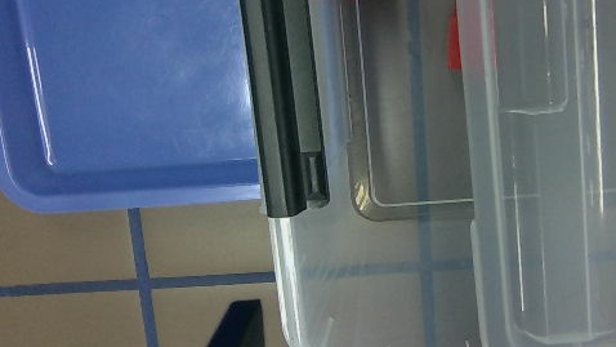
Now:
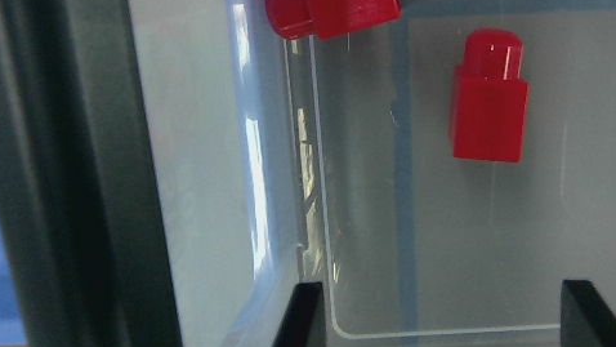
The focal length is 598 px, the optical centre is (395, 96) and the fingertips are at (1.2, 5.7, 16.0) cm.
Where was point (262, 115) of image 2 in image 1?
[328, 45]
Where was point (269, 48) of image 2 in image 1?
[332, 4]
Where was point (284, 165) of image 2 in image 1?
[340, 84]
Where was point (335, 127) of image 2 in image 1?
[371, 59]
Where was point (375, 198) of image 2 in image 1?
[399, 105]
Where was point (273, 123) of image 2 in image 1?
[335, 53]
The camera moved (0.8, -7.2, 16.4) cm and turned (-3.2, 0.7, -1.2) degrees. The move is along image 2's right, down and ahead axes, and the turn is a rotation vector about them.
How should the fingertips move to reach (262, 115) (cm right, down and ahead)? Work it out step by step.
Same point in image 1: (328, 45)
Lens distortion: small
With the camera's turn undone = (328, 45) rotated by (3.2, -0.7, 1.2) degrees = (322, 10)
Shift in y = 10 - 115 = -105 px
Pixels from centre = 10 - 96 = -86 px
Depth = (focal length * move down - pixels from centre * move ahead) / shift = (598 * (-7.2) - (-86) * 16.4) / (-105) = (-4305.6 - (-1410.4)) / (-105) = -2895.2 / (-105) = 27.6 cm
Right of the camera = (x - centre x) * depth / focal length = (262 - 395) * 27.6 / 598 = -6.1 cm
Down from the camera = (y - centre y) * depth / focal length = (115 - 96) * 27.6 / 598 = 0.9 cm
From the fingertips = (right, down, depth) - fingertips = (-6.1, 0.9, 27.6) - (1.2, 5.7, 16.0) = (-7.3, -4.8, 11.6) cm
Between the fingers? no
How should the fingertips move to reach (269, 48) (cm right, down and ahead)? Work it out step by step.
Same point in image 1: (332, 4)
Lens distortion: small
With the camera's turn undone = (332, 4) rotated by (3.2, -0.7, 1.2) degrees = (326, -32)
Shift in y = -32 - 48 = -80 px
Pixels from centre = -32 - 96 = -128 px
Depth = (focal length * move down - pixels from centre * move ahead) / shift = (598 * (-7.2) - (-128) * 16.4) / (-80) = (-4305.6 - (-2099.2)) / (-80) = -2206.4 / (-80) = 27.6 cm
Right of the camera = (x - centre x) * depth / focal length = (269 - 395) * 27.6 / 598 = -5.8 cm
Down from the camera = (y - centre y) * depth / focal length = (48 - 96) * 27.6 / 598 = -2.2 cm
From the fingertips = (right, down, depth) - fingertips = (-5.8, -2.2, 27.6) - (1.2, 5.7, 16.0) = (-7.0, -7.9, 11.6) cm
Between the fingers? no
